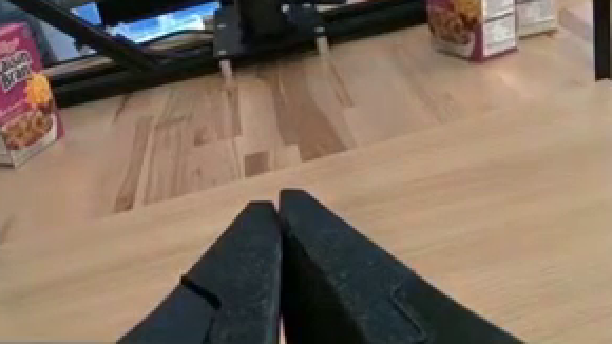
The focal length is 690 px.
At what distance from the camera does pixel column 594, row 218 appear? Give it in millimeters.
333 millimeters

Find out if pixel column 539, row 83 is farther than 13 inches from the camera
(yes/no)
yes

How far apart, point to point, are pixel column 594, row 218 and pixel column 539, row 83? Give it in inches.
10.2 inches

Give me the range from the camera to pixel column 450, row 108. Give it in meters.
0.561 meters

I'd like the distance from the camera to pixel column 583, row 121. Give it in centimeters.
41.5 centimeters

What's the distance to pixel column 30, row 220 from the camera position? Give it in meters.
0.525 meters

